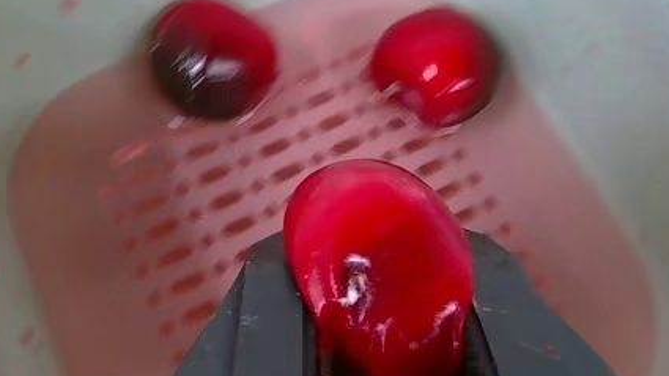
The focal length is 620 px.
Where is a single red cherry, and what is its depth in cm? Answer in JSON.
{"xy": [380, 261], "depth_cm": 7.0}
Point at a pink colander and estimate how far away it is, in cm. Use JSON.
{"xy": [121, 222], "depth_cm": 15.4}
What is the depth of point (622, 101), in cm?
14.2
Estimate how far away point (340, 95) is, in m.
0.17
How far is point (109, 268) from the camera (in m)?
0.15
